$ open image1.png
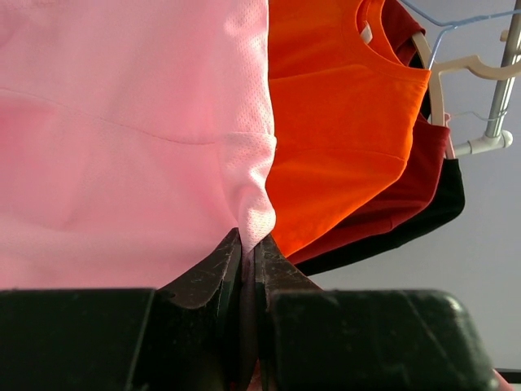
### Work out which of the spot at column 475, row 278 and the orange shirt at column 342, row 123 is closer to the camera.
The orange shirt at column 342, row 123

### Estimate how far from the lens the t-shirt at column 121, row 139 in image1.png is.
7.1 in

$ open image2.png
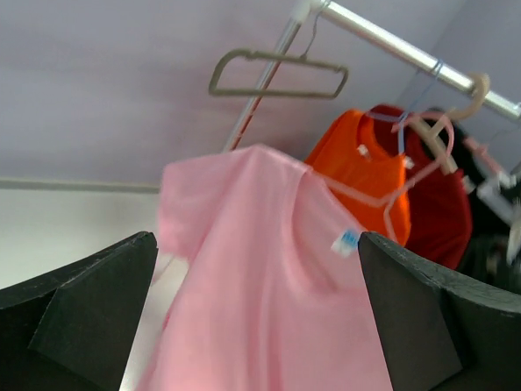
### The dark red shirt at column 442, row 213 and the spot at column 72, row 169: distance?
27.1 in

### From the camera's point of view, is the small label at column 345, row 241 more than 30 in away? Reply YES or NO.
NO

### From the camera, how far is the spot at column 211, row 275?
18.4 in

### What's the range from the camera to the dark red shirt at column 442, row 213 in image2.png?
20.2 in

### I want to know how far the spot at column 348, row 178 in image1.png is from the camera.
12.9 in

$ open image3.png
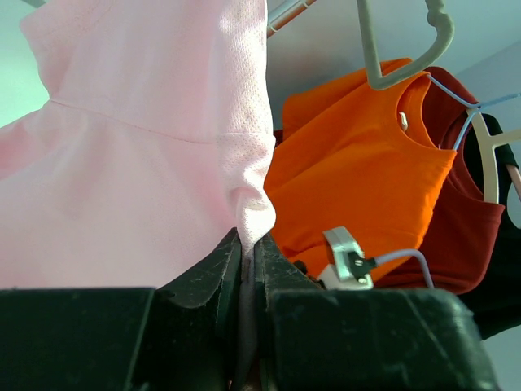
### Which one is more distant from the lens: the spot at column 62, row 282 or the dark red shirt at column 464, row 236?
The dark red shirt at column 464, row 236

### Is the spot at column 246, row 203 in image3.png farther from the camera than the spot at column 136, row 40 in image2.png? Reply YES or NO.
NO

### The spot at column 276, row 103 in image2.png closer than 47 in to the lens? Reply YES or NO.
YES

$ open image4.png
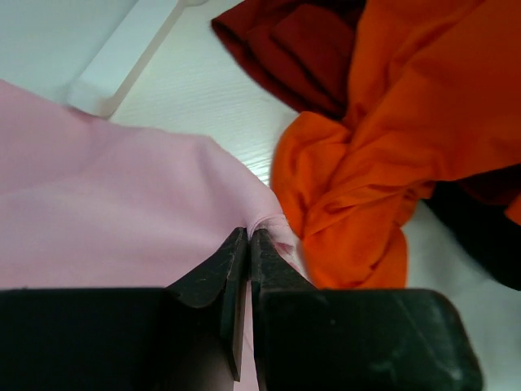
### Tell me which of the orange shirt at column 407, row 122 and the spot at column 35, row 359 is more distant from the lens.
The orange shirt at column 407, row 122

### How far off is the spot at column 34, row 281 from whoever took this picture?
8.6 in

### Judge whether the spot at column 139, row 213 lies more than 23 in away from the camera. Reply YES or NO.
NO

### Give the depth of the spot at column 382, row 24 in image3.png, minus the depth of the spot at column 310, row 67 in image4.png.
11.6 in

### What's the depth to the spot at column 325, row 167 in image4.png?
11.2 in

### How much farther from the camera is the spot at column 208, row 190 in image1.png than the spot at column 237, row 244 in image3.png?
1.8 in

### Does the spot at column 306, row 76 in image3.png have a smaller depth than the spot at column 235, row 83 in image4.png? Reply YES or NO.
NO

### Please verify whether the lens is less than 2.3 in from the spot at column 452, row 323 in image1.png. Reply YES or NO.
YES

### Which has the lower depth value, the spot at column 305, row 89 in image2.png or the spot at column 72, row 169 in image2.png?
The spot at column 72, row 169 in image2.png

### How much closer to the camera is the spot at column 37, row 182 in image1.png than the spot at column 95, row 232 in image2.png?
17.7 in

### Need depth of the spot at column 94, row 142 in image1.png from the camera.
7.1 in

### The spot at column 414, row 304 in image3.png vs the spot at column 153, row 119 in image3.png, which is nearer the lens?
The spot at column 414, row 304 in image3.png

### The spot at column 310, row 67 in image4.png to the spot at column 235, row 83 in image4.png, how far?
2.9 in

